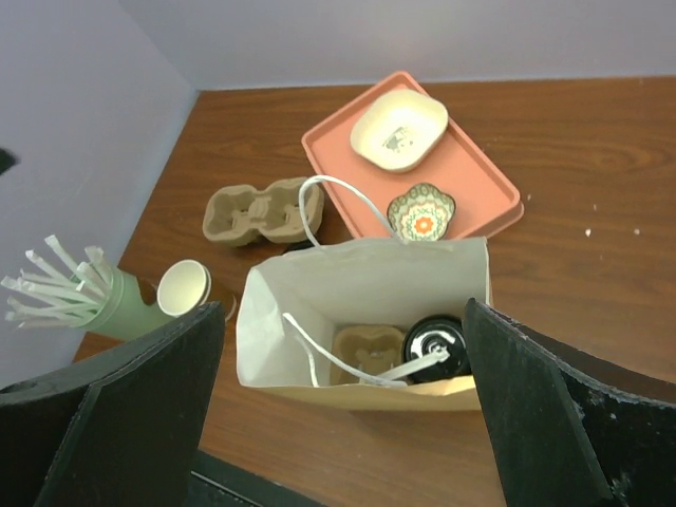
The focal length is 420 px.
### What's the range from the camera to the takeout coffee seen at x=437, y=343? Answer in a sentence.
The takeout coffee seen at x=437, y=343 sits about 44.3 cm away.

### What depth would a depth sensor at the camera report for the cardboard insert seen at x=363, y=354? Answer in a sentence.
I'd say 58.9 cm.

### Judging by depth only, is the point at x=476, y=322 nearer to the viewer than the point at x=545, y=187? Return a boolean.
true

### Report the point-to-point distance between the takeout coffee seen at x=437, y=343 and the cardboard insert seen at x=363, y=354. Answer in a sentence.
The distance is about 16.9 cm.

### Where along the depth axis is the point at x=635, y=346, counting from the camera? Answer in a sentence.
It's about 48.9 cm away.

### farther from camera: the point at x=294, y=211 or the point at x=285, y=480? Answer in a sentence.
It would be the point at x=294, y=211.

### Looking at this photo, what's the depth of the point at x=337, y=392? Answer in a sentence.
It's 33.6 cm away.

### camera to the point at x=302, y=474 distance pls
Answer in a sentence.
The camera is 56.3 cm from the point at x=302, y=474.

